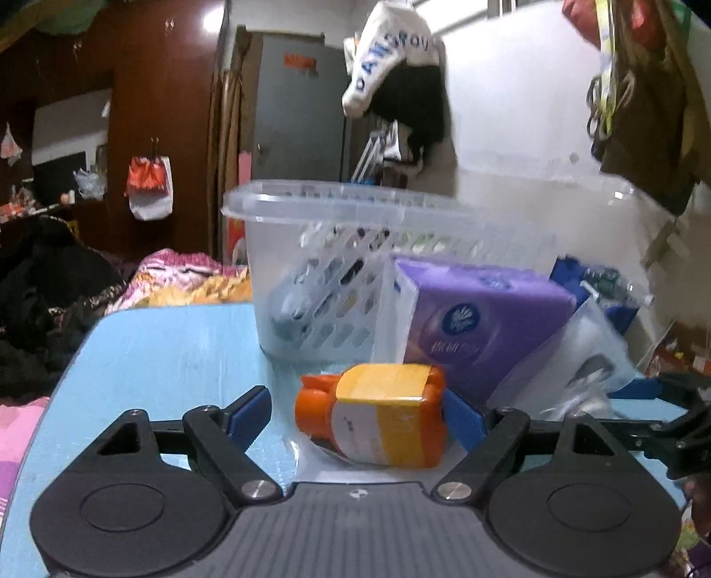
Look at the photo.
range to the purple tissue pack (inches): 6.9
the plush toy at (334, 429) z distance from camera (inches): no plush toy in view
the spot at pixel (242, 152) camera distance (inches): 91.7
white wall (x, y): (511, 133)
